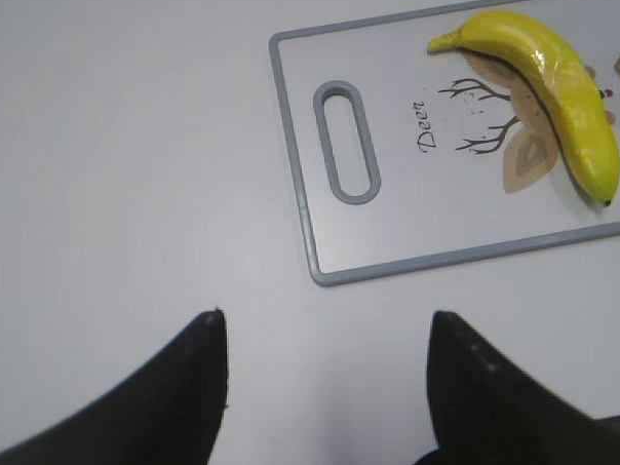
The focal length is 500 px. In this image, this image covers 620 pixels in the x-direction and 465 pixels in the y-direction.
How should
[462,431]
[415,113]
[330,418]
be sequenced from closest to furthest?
[462,431] → [330,418] → [415,113]

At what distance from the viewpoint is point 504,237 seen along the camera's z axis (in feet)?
1.22

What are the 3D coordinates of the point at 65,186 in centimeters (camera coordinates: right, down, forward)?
(-19.5, -3.7, 40.7)

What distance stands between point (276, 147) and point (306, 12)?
0.13m

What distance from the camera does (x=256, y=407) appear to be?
0.35 m

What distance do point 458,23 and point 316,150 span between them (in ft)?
0.55

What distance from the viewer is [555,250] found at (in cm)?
37.3

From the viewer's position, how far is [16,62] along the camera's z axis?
1.452 feet

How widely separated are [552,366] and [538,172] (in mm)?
142

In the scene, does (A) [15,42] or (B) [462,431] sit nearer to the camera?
(B) [462,431]

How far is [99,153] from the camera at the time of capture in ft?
1.36

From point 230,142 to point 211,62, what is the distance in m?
0.08

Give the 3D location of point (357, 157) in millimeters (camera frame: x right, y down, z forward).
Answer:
(38, -60, 398)

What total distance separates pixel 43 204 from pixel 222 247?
0.485ft

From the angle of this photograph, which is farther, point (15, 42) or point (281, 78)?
point (15, 42)

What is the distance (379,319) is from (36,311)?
25.2cm

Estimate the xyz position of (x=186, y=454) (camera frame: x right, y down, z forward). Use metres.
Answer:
(-0.023, 0.041, 0.095)

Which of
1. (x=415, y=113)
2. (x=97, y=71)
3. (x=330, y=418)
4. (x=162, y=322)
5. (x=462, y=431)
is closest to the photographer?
(x=462, y=431)

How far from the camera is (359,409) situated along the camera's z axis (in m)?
0.35

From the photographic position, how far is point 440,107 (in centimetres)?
40.3

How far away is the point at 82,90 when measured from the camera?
1.414ft

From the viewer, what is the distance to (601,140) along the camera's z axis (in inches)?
14.06

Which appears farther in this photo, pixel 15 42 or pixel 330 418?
pixel 15 42
